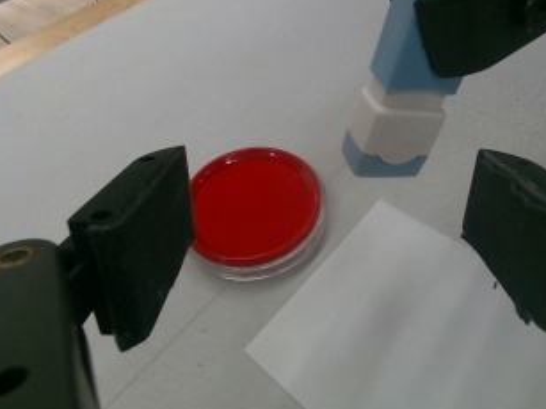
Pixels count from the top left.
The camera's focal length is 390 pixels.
The estimated depth of the paper sheet located at (424, 322) from the camera is 16.7cm.
The distance of pixel (269, 84) from the paper sheet located at (424, 322) is about 19.9cm.
The estimated depth of the red dish located at (256, 208) from the camera is 20.4cm.
Looking through the camera, pixel (495, 349) is about 15.5cm away.
Measured in 3D, the distance from pixel (296, 173) to pixel (399, 272) is 7.7cm.
From where the picture was taken, pixel (296, 173) is about 21.4cm away.
The z-distance from the camera to pixel (399, 272) is 18.3cm.
Going straight from pixel (495, 349) to the red dish located at (256, 208) covers 12.8cm.
